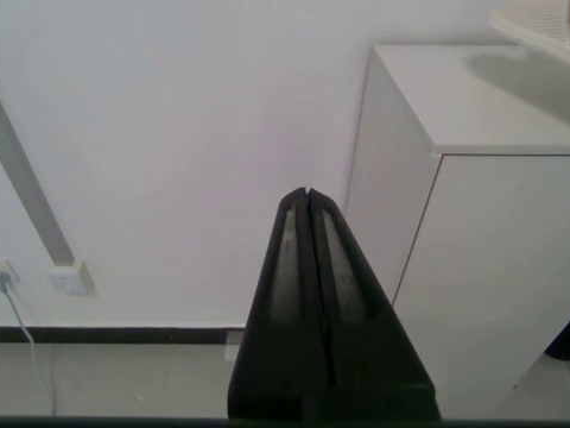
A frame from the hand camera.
Query: Let me check the distance from the surface at x=469, y=132 to the surface at x=127, y=325. In centimetres, please. No need to be exact. Say it as you would aloud.
Result: Ninety-nine centimetres.
Query: Let me check the distance from the surface at x=419, y=128 to the surface at x=210, y=308. In centimetres, please. No need to be exact. Say it as you would aloud.
Result: Seventy-seven centimetres.
Query: Let me check the distance from the surface at x=135, y=157 to the surface at x=381, y=120. In centimetres, please. No need to be exact. Say it as you would aloud.
Result: Forty-four centimetres.
Query: what is distance of the surface at x=419, y=128 to the camera
In centimetres, please. No need to be exact. Say it as you would aloud.
Result: Forty centimetres.
Query: In this picture, how far from the camera is the surface at x=127, y=325? In centimetres, please. No need to be exact. Say it as you would aloud.
Result: One hundred five centimetres.
Query: Tell me if the surface at x=469, y=132 is farther away than the surface at x=381, y=120.
Result: No.
Query: Of the surface at x=135, y=157 and the surface at x=57, y=383, which one is farther from the camera?
Result: The surface at x=57, y=383.
